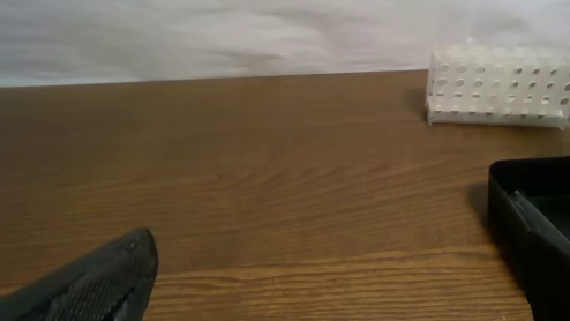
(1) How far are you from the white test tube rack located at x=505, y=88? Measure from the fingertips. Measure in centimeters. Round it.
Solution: 44 centimeters.
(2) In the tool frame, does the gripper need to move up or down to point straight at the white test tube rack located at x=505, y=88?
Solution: Down.
